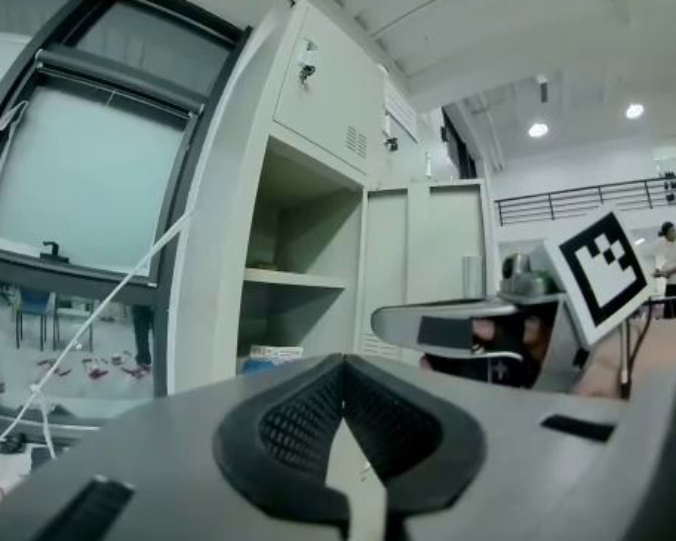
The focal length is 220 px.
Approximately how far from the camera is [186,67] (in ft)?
2.561

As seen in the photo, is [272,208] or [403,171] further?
[272,208]

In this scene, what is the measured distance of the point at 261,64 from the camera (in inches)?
14.08

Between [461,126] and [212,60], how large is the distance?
5237 mm

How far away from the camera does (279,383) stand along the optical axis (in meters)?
0.078

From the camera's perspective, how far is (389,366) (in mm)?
98

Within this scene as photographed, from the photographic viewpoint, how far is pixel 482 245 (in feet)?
1.244

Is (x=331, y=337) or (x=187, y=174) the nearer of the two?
(x=331, y=337)

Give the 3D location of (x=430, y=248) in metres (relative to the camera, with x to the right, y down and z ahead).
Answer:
(0.182, -0.042, 0.418)

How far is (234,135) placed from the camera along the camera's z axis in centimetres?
35.7

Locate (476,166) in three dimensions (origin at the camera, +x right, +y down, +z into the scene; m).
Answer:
(4.018, -2.923, 5.383)

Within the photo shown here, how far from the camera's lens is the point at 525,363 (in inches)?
4.69

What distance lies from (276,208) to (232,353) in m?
0.597

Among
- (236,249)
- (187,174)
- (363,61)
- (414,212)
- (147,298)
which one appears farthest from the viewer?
(187,174)

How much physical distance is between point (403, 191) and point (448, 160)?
2.615 ft

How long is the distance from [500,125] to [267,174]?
632.4 centimetres

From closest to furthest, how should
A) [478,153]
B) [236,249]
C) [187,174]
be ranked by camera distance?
[236,249] < [187,174] < [478,153]

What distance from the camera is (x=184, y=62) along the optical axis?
0.772 metres

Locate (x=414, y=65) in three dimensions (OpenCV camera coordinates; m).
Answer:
(0.646, -1.713, 1.375)

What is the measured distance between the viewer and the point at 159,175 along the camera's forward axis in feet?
2.485

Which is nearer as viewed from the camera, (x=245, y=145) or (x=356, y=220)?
(x=245, y=145)

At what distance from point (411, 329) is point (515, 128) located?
261.88 inches

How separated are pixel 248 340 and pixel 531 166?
7.424 m
